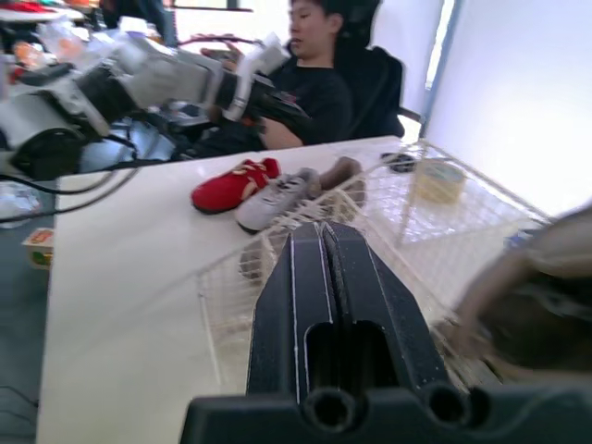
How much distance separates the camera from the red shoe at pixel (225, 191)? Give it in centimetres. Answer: 60.7 cm, roughly.
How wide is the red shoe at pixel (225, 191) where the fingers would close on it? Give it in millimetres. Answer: I'd estimate 56 mm.
